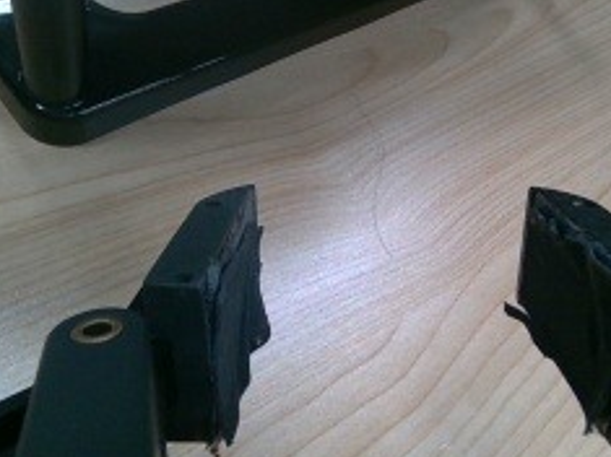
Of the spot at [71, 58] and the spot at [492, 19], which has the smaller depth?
The spot at [71, 58]
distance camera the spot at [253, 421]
About 5.7 inches
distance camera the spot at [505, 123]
About 9.0 inches
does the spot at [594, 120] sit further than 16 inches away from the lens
No
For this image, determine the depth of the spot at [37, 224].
About 6.0 inches
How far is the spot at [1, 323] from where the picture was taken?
About 5.5 inches
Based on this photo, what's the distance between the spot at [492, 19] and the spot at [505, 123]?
About 2.6 inches
